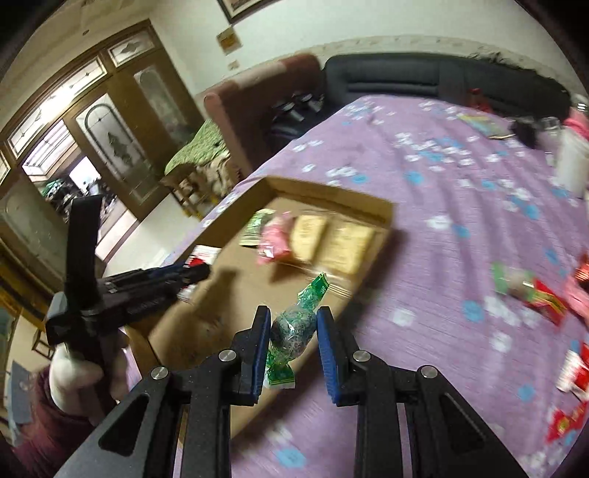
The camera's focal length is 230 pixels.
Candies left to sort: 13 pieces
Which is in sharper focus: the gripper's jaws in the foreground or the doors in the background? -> The gripper's jaws
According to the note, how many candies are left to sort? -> 13 pieces
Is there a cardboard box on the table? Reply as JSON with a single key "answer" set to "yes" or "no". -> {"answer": "yes"}
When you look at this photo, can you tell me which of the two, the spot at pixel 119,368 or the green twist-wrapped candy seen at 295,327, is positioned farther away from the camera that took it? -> the spot at pixel 119,368
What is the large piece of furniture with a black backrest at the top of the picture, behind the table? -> It is a sofa with a black backrest.
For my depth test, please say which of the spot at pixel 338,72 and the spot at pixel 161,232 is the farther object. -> the spot at pixel 161,232
